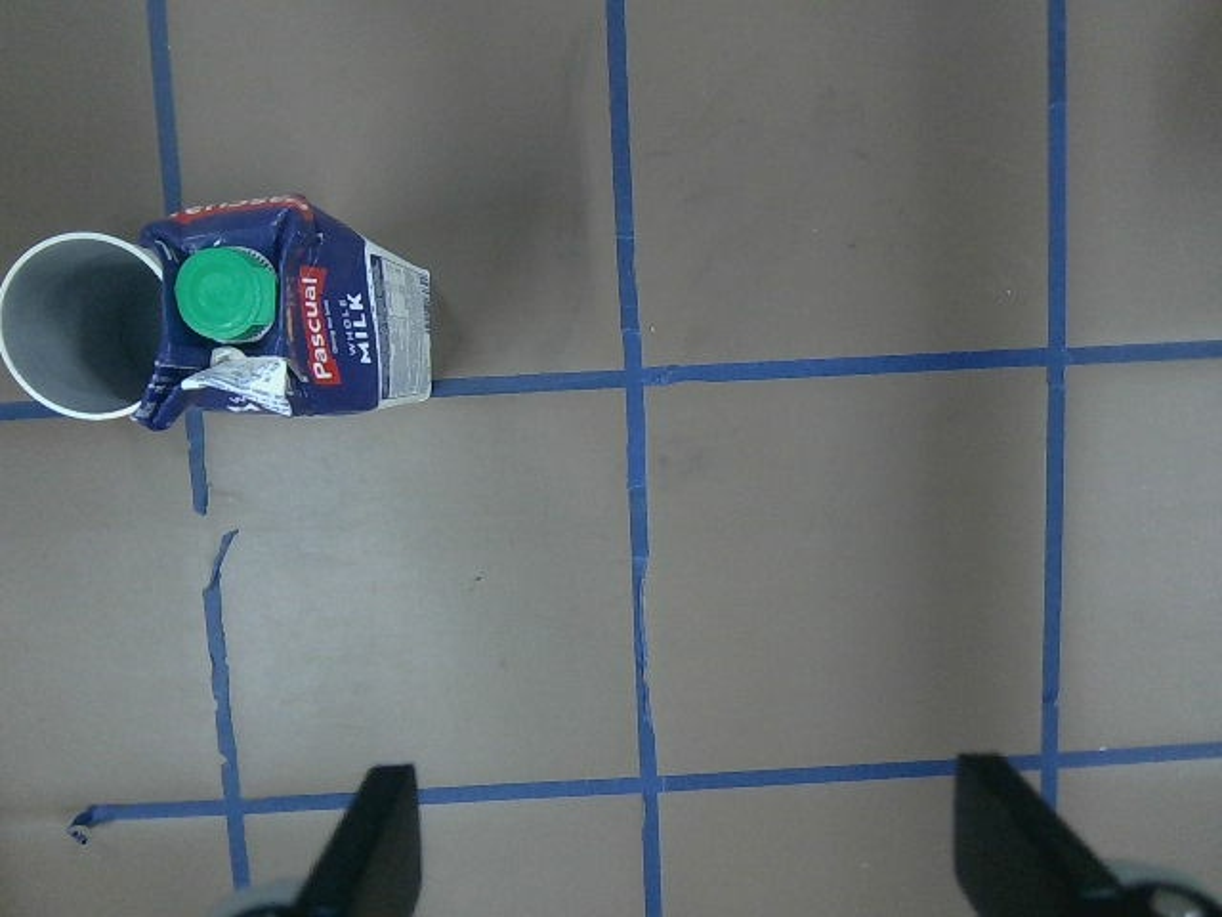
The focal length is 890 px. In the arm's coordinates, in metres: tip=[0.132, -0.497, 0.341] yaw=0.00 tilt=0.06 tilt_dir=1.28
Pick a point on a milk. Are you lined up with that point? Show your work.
Milk: at (289, 325)
Spot straight below the gripper: (629, 526)
Error right in the image ~ -0.118 m
Error up in the image ~ 0.098 m
Image right, in the arm's axes = (cos(yaw), sin(yaw)) = (cos(0.00), sin(0.00)) = (1.000, 0.000)
Image up, in the arm's axes = (-sin(yaw), cos(yaw)) = (0.000, 1.000)
Move = error right * image right + error up * image up = -0.118 * (1.000, 0.000) + 0.098 * (0.000, 1.000) = (-0.118, 0.098) m
New position = tip + move = (0.132, -0.497) + (-0.118, 0.098) = (0.014, -0.399) m
Length of the move = sqrt((-0.118)**2 + 0.098**2) = 0.153 m
Lined up (within 0.02 m)? 0.153 >= 0.02, so no
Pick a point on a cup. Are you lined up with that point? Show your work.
Cup: at (77, 325)
Spot straight below the gripper: (629, 526)
Error right in the image ~ -0.275 m
Error up in the image ~ 0.115 m
Image right, in the arm's axes = (cos(yaw), sin(yaw)) = (cos(0.00), sin(0.00)) = (1.000, 0.000)
Image up, in the arm's axes = (-sin(yaw), cos(yaw)) = (0.000, 1.000)
Move = error right * image right + error up * image up = -0.275 * (1.000, 0.000) + 0.115 * (0.000, 1.000) = (-0.275, 0.115) m
New position = tip + move = (0.132, -0.497) + (-0.275, 0.115) = (-0.143, -0.382) m
Length of the move = sqrt((-0.275)**2 + 0.115**2) = 0.298 m
Lined up (within 0.02 m)? 0.298 >= 0.02, so no
